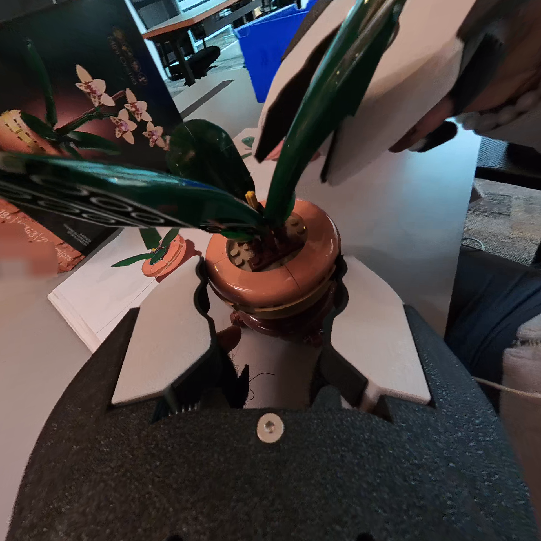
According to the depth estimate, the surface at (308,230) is 125 millimetres from the camera.
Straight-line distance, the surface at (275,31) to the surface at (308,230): 388 millimetres.
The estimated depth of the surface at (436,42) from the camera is 73 millimetres.
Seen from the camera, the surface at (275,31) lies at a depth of 332 millimetres.
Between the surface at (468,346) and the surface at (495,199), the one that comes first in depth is the surface at (468,346).
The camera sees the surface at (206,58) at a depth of 2334 millimetres.
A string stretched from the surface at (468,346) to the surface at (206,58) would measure 3204 millimetres.
